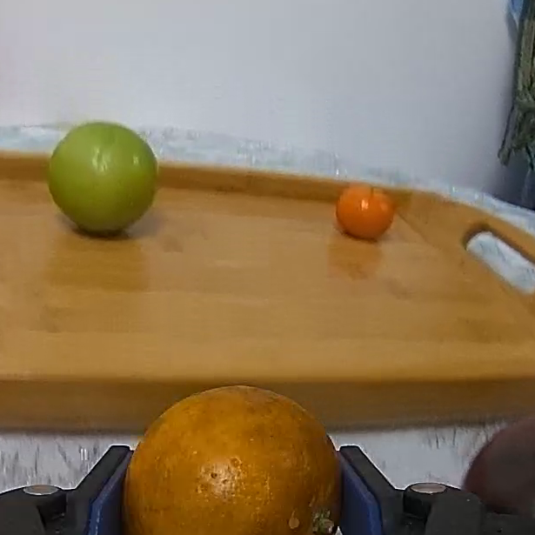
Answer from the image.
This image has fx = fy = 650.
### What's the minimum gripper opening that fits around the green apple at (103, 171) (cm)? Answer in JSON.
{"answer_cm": 5.9}

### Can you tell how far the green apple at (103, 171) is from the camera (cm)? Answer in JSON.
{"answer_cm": 32.4}

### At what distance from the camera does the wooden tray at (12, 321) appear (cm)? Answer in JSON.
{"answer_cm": 25.8}

